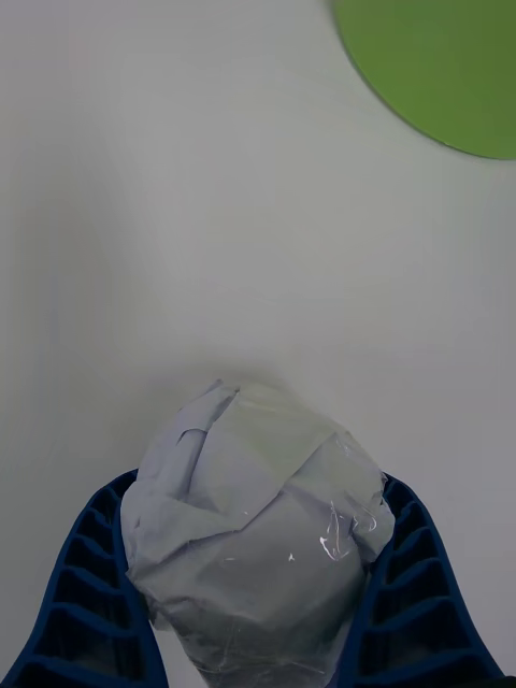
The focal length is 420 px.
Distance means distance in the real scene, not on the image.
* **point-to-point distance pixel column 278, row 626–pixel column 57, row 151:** 18 centimetres
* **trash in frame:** yes
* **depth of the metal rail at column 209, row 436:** not found
